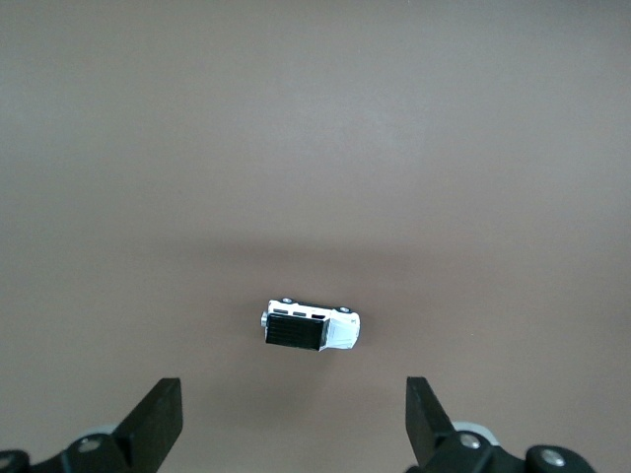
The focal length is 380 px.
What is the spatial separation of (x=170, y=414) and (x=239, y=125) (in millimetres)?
421

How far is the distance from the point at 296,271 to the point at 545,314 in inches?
13.86

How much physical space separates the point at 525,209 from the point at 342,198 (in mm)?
245

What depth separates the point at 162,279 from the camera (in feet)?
1.745

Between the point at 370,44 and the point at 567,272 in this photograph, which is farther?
the point at 567,272

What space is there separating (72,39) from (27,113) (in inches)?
4.53

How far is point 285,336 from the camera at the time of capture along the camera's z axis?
19.30 inches

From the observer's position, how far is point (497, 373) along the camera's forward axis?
21.33 inches

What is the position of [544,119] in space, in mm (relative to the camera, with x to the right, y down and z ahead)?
(292, -156, 488)

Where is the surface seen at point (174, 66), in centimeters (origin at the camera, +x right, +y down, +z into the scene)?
(-18.6, -22.5, 48.9)

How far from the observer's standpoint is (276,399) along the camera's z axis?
555 mm

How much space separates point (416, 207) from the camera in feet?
1.671

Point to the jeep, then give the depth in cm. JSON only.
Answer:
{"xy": [313, 329], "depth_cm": 48.9}

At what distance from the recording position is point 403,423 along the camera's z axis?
556 mm

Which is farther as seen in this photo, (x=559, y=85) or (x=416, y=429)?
(x=559, y=85)

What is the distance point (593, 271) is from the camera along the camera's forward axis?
0.517 meters

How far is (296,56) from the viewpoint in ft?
1.587

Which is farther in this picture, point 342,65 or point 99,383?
point 99,383
